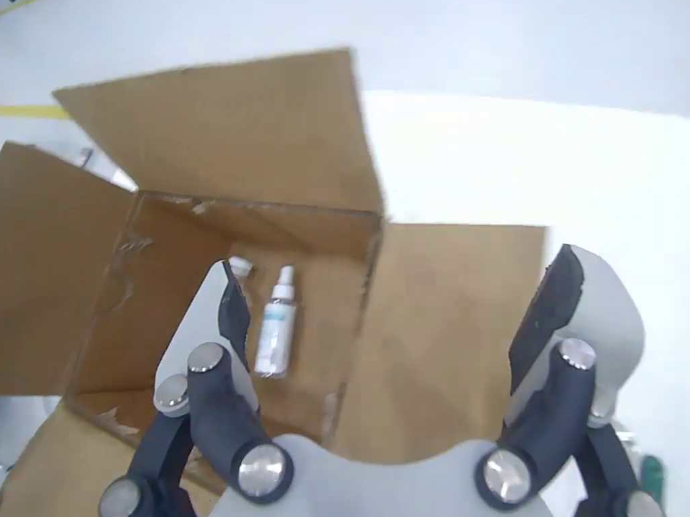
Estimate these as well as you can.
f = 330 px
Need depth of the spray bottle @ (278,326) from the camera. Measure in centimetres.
Around 40.7 centimetres.
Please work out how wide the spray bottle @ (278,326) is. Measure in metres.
Around 0.041 metres.
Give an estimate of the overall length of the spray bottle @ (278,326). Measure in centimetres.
Around 14.0 centimetres.
